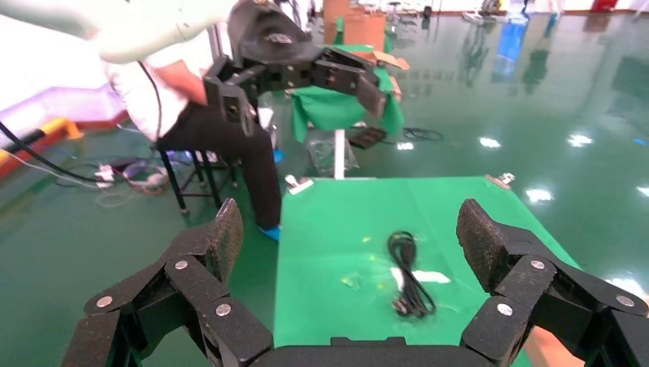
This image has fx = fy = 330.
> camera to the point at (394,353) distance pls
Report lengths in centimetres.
6.7
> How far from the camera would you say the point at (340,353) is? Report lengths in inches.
2.6
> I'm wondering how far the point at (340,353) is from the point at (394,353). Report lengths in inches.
0.4
